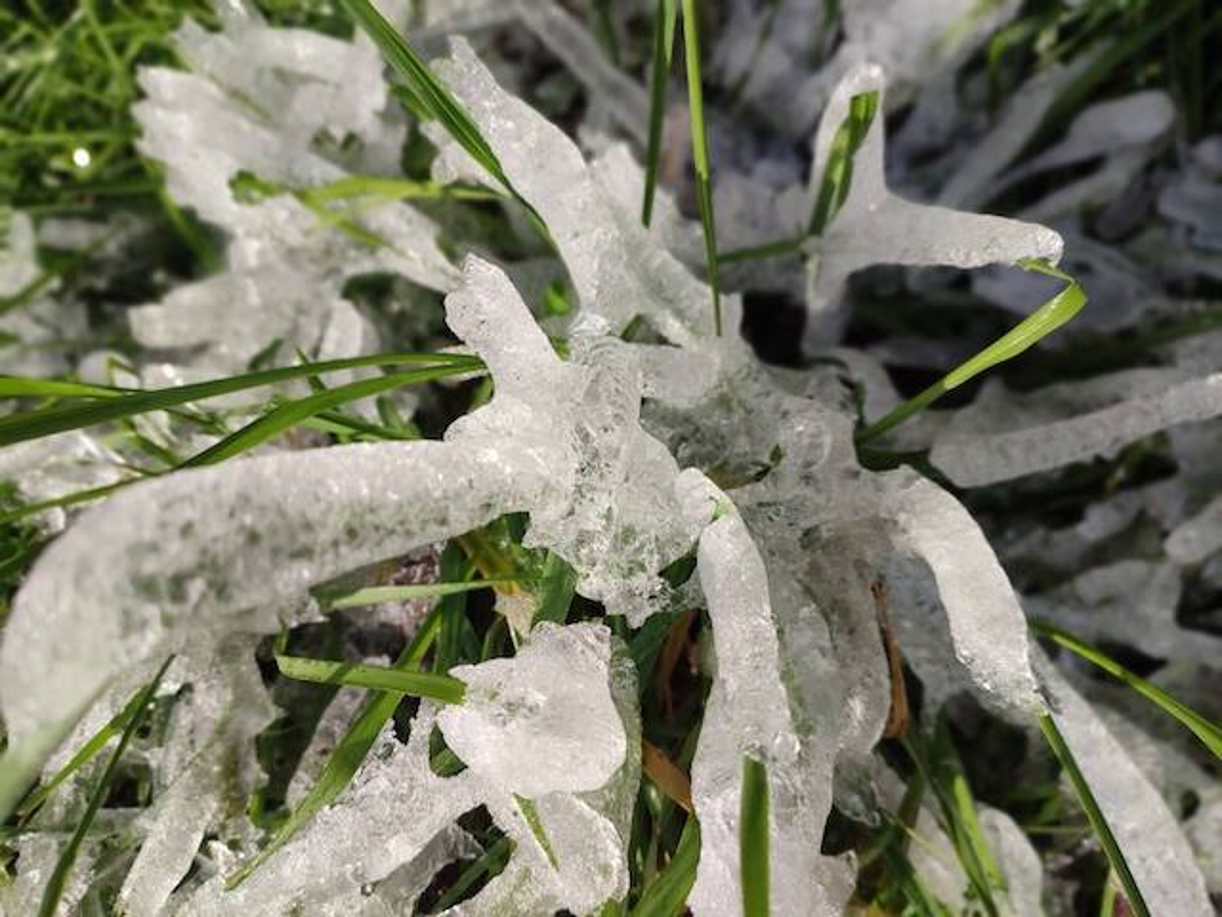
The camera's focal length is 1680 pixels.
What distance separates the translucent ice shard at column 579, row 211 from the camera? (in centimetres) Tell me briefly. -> Maybe 27.5 cm.
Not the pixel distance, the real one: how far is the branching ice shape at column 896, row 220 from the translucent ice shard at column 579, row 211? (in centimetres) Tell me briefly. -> 5.7 cm
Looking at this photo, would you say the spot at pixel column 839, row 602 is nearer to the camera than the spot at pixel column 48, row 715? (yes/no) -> no
